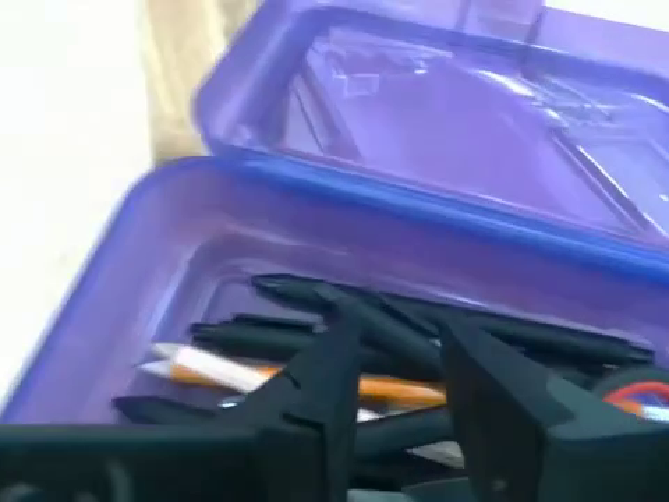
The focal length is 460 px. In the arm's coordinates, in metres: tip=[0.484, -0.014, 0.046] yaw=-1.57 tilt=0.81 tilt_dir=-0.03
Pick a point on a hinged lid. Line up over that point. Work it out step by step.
Hinged lid: pixel (496, 126)
Spot straight below the gripper: (386, 367)
Gap right in the image ≈ 0.056 m
Gap up in the image ≈ 0.118 m
Image right, in the arm's axes = (cos(yaw), sin(yaw)) = (cos(-1.57), sin(-1.57)) = (0.001, -1.000)
Image up, in the arm's axes = (-sin(yaw), cos(yaw)) = (1.000, 0.001)
Move = gap right * image right + gap up * image up = 0.056 * (0.001, -1.000) + 0.118 * (1.000, 0.001) = (0.118, -0.056) m
Target = tip + move = (0.484, -0.014) + (0.118, -0.056) = (0.602, -0.070) m
Length of the move = sqrt(0.118^2 + (-0.056)^2) = 0.131 m
Lined up already (within 0.02 m)? 0.131 >= 0.02, so no
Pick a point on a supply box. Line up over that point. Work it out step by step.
Supply box: pixel (162, 251)
Spot straight below the gripper: (386, 367)
Gap right in the image ≈ -0.088 m
Gap up in the image ≈ 0.048 m
Image right, in the arm's axes = (cos(yaw), sin(yaw)) = (cos(-1.57), sin(-1.57)) = (0.001, -1.000)
Image up, in the arm's axes = (-sin(yaw), cos(yaw)) = (1.000, 0.001)
Move = gap right * image right + gap up * image up = -0.088 * (0.001, -1.000) + 0.048 * (1.000, 0.001) = (0.048, 0.088) m
Target = tip + move = (0.484, -0.014) + (0.048, 0.088) = (0.532, 0.074) m
Length of the move = sqrt(0.048^2 + 0.088^2) = 0.100 m
Lined up already (within 0.02 m)? 0.100 >= 0.02, so no
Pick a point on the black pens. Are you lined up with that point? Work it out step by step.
Black pens: pixel (294, 290)
Spot straight below the gripper: (386, 367)
Gap right in the image ≈ -0.033 m
Gap up in the image ≈ 0.030 m
Image right, in the arm's axes = (cos(yaw), sin(yaw)) = (cos(-1.57), sin(-1.57)) = (0.001, -1.000)
Image up, in the arm's axes = (-sin(yaw), cos(yaw)) = (1.000, 0.001)
Move = gap right * image right + gap up * image up = -0.033 * (0.001, -1.000) + 0.030 * (1.000, 0.001) = (0.030, 0.033) m
Target = tip + move = (0.484, -0.014) + (0.030, 0.033) = (0.514, 0.019) m
Length of the move = sqrt(0.030^2 + 0.033^2) = 0.045 m
Lined up (within 0.02 m)? 0.045 >= 0.02, so no
